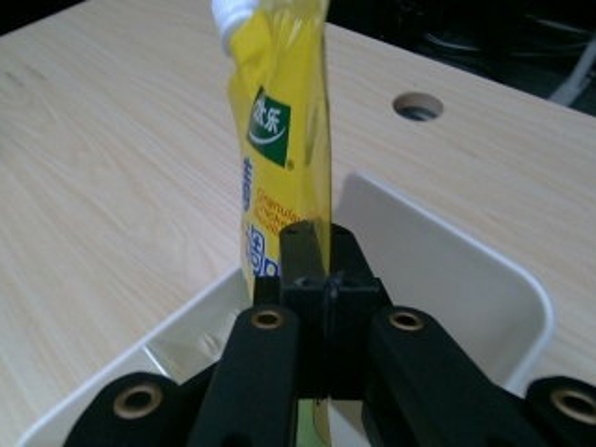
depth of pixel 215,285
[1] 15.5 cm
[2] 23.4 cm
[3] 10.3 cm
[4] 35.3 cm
2
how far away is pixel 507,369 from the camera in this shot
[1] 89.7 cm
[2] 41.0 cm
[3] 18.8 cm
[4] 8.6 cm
3
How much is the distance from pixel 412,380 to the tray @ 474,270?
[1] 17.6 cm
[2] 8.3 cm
1
